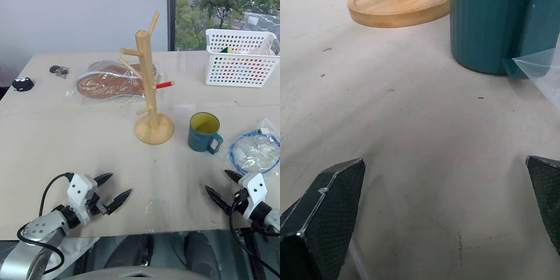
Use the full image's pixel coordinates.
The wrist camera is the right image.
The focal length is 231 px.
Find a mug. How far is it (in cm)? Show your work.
Pixel: (495, 35)
Edges: (450, 38), (557, 38)
Size in the image = 557 − 450 = 107 px
Real size ≈ 6.8 cm
Depth = focal length × real size ÷ size in the image = 231 × 6.8 ÷ 107 = 14.7 cm
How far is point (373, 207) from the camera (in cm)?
10.1
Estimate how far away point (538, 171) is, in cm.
8.6
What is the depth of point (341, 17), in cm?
25.6
